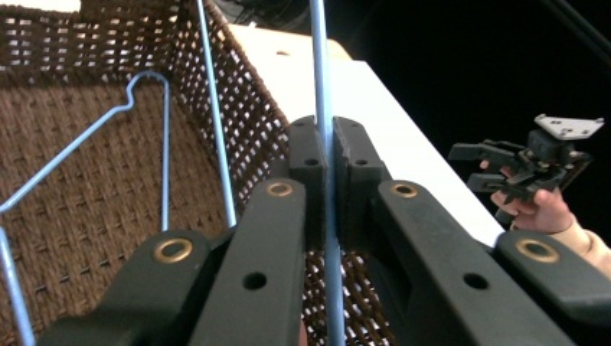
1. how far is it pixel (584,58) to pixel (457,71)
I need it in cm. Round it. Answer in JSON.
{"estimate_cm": 40}
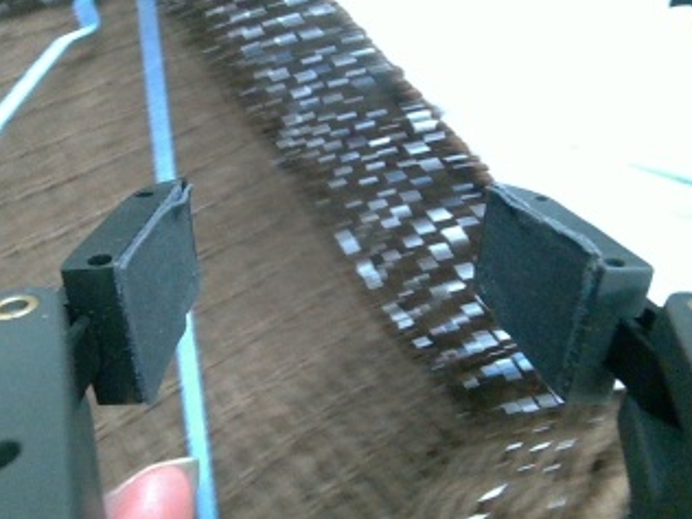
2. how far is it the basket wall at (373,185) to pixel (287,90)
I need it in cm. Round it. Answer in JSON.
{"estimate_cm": 7}
